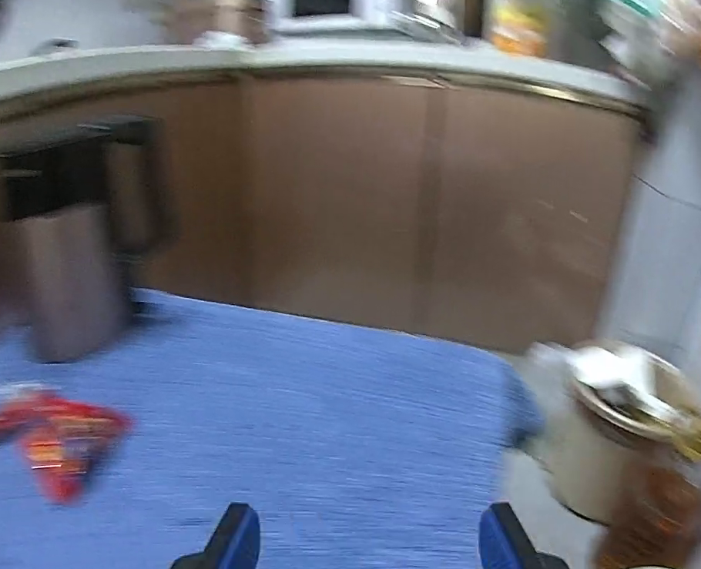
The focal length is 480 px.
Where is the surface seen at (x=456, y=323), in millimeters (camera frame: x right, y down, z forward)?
(265, 95, 1164)

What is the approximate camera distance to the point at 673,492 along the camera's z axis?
1.865ft

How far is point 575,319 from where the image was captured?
106.3cm

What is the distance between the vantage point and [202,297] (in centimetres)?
103.8

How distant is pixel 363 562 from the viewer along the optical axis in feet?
0.813

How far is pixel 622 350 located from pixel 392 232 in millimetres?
580

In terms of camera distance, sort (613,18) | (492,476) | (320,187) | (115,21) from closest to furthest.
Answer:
(492,476)
(613,18)
(320,187)
(115,21)

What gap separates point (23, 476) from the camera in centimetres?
29.7

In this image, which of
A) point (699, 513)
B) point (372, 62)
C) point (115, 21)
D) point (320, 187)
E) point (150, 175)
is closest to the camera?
point (150, 175)

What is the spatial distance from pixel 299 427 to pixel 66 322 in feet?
0.935

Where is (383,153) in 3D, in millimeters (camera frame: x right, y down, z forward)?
(71, -301, 1048)

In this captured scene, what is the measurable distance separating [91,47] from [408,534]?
60.29 inches

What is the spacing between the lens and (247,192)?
1175 mm

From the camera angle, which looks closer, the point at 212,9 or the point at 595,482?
the point at 595,482

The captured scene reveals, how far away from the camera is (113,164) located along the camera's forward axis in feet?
1.453

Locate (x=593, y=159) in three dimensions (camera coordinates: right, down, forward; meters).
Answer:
(0.513, -0.295, 0.907)

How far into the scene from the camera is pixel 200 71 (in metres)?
0.883

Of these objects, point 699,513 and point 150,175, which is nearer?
point 150,175

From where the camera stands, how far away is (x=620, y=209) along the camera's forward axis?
3.044ft

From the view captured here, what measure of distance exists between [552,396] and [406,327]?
450 mm

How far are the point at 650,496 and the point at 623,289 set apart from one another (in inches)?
19.34

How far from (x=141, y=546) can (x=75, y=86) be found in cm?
63.8

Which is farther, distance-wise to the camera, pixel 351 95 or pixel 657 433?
pixel 351 95
